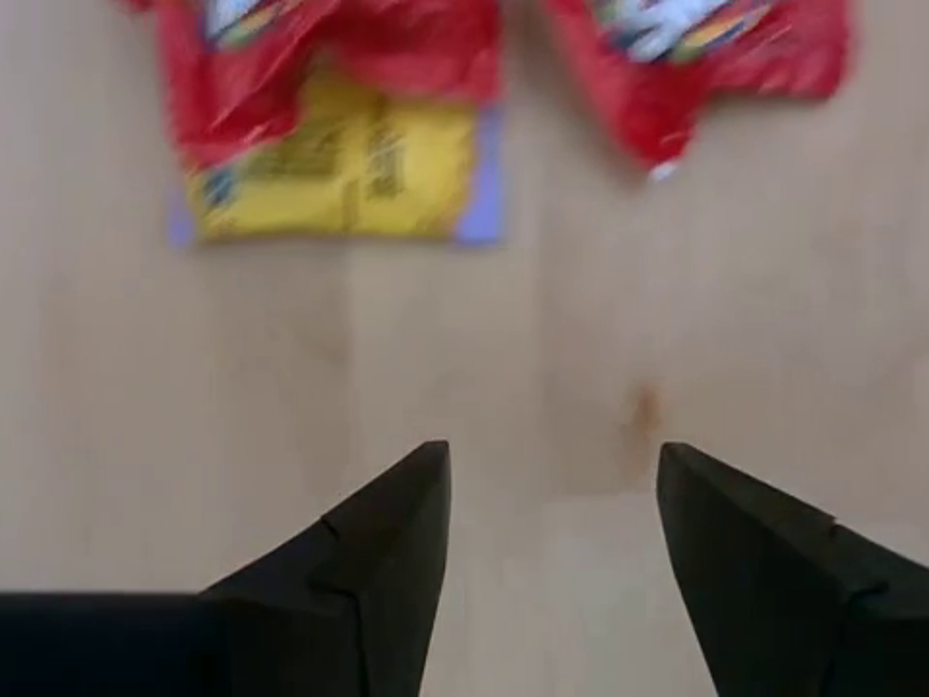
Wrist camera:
remaining stroke from the gripper tips to the yellow packet seen at [331, 175]: 4.7 cm
fingertip approach offset of the red packet seen at [699, 47]: 4.8 cm
sideways alignment to the yellow packet seen at [331, 175]: 4.8 cm to the left
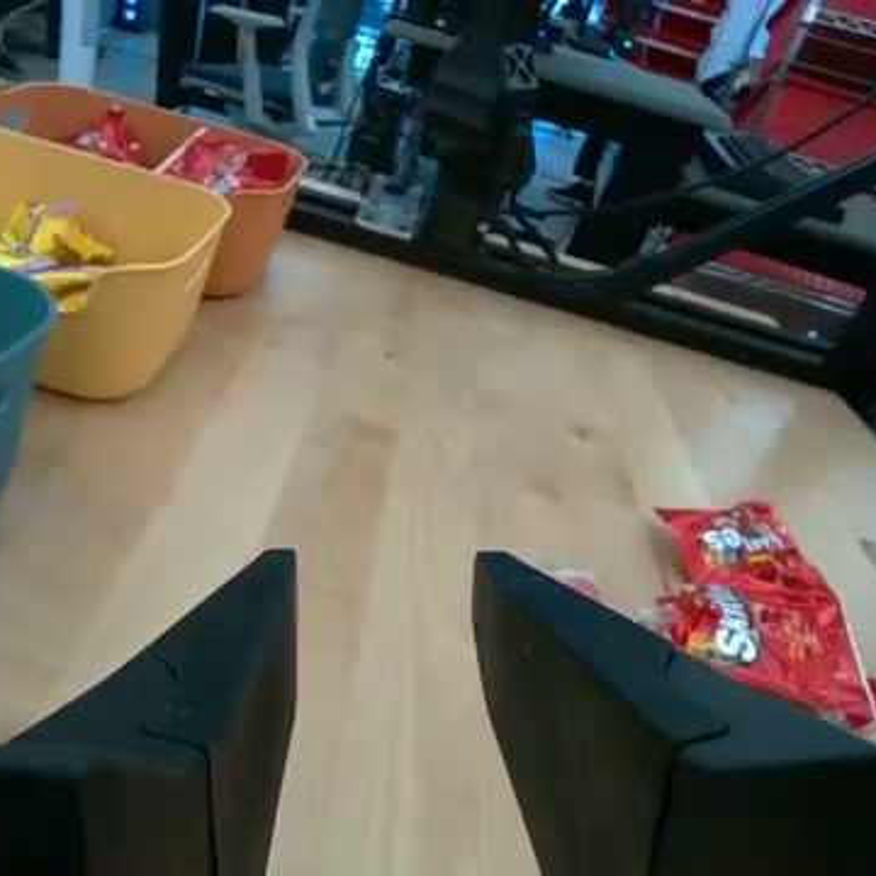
remaining stroke from the gripper tips to the red packets seen at [753, 607]: 18.5 cm
sideways alignment to the red packets seen at [753, 607]: 16.5 cm to the right
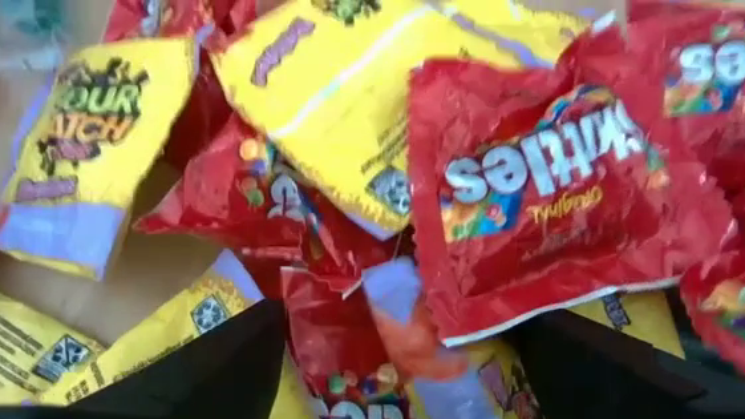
sideways alignment to the red packet seen at [340, 398]: 1.5 cm to the left
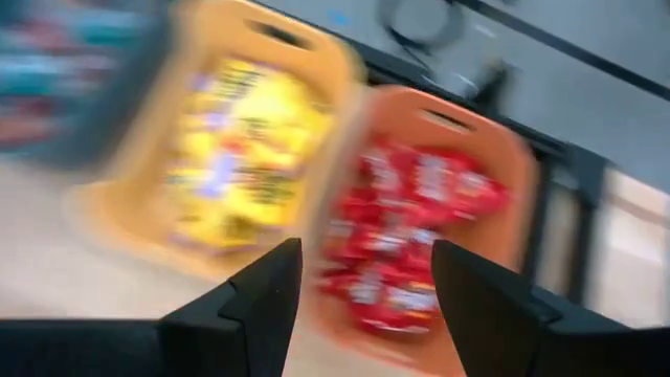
sideways alignment to the yellow bin seen at [273, 30]: 6.5 cm to the left
